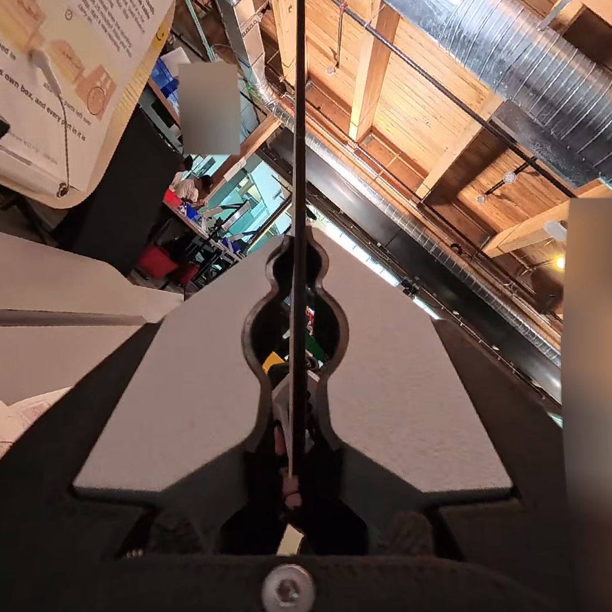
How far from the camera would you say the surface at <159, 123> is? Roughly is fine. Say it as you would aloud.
two hundred sixty-five centimetres
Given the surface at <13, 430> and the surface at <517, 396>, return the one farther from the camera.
the surface at <13, 430>
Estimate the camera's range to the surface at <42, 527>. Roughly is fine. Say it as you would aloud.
six centimetres
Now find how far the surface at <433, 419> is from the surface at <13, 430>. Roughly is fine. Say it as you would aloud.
thirty centimetres
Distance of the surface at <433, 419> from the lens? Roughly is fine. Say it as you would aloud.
eight centimetres
